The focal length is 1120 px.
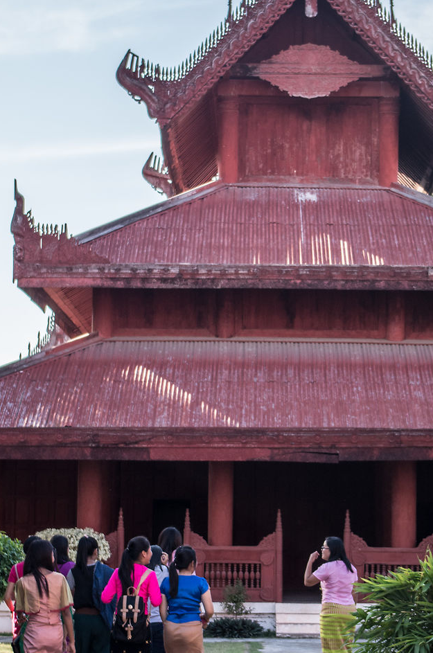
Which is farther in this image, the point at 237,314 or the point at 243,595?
the point at 237,314

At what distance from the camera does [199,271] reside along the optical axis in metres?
21.0

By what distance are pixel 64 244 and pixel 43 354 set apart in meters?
2.20

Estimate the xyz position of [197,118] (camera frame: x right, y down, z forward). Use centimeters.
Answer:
(-43, -466, 2511)

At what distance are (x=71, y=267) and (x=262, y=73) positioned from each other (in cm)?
616

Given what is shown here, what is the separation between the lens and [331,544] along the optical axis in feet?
36.5

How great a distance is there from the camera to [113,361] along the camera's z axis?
2151 centimetres

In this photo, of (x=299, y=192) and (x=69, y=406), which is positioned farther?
(x=299, y=192)

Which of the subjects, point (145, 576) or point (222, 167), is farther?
point (222, 167)

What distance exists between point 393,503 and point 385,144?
330 inches

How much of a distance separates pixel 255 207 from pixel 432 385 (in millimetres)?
5593

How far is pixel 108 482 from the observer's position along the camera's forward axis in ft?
71.4

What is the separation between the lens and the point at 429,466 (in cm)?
2361

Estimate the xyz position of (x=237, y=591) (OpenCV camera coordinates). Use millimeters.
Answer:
(350, 4334, 18151)

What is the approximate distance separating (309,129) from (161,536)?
15.8 m

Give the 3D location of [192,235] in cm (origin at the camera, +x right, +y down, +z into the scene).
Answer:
(-49, -185, 2262)

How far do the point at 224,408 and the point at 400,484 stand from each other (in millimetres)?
3466

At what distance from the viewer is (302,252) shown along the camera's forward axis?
863 inches

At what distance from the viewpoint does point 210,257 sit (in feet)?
71.7

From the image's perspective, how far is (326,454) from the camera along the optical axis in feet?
62.8

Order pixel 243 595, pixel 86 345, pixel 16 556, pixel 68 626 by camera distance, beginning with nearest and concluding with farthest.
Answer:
pixel 68 626
pixel 16 556
pixel 243 595
pixel 86 345

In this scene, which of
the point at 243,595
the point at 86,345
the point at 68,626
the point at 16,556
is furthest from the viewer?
the point at 86,345

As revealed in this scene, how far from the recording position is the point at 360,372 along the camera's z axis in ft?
68.6
